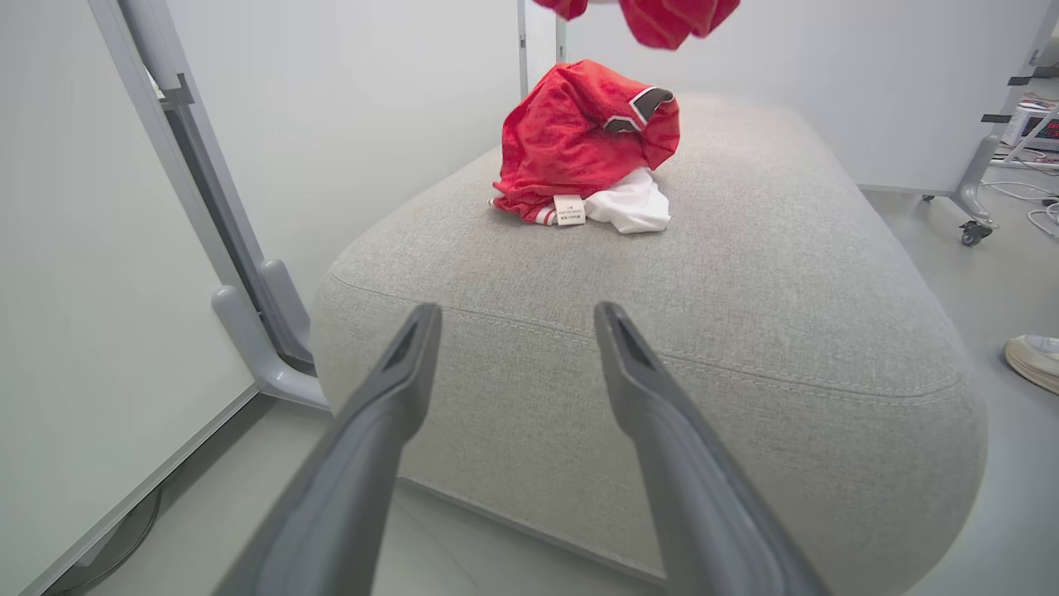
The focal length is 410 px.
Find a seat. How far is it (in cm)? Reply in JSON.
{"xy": [662, 314], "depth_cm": 28.0}
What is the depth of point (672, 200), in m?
0.390
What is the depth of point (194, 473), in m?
0.577
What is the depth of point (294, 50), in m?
0.586
